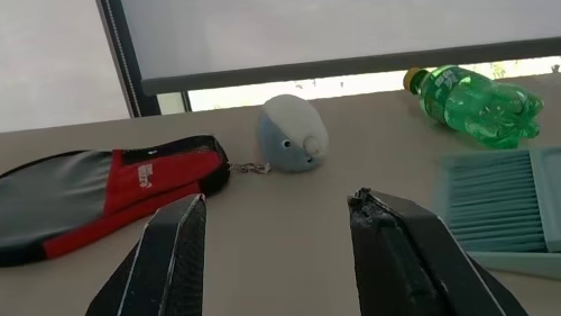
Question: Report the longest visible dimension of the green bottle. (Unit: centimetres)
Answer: 14.1

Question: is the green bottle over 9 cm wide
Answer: No

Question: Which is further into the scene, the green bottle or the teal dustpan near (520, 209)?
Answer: green bottle

